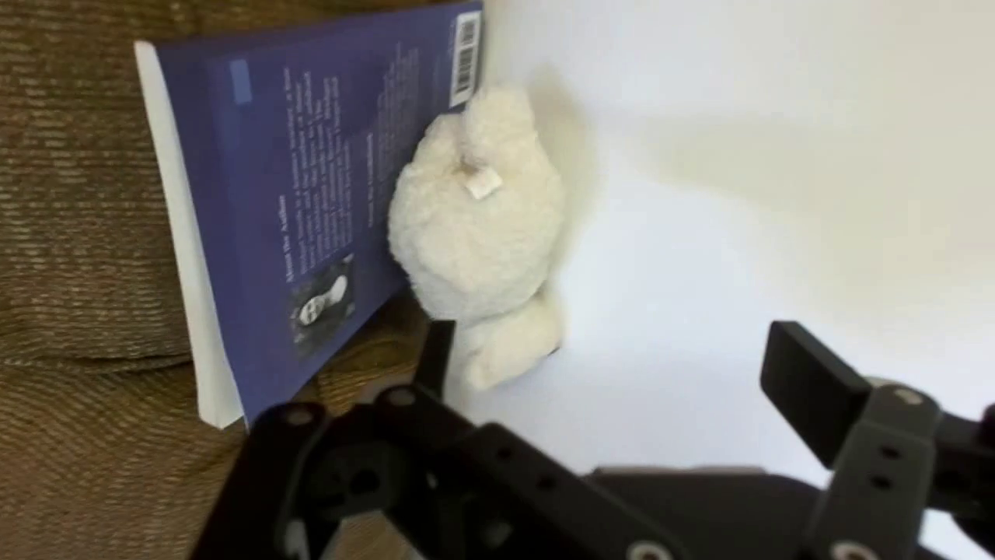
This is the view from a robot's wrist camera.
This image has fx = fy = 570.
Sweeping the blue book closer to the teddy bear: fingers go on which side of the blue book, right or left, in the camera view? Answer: left
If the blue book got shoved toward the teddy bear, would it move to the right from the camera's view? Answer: yes
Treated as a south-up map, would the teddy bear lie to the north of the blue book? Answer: yes
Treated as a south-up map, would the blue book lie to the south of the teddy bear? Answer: yes
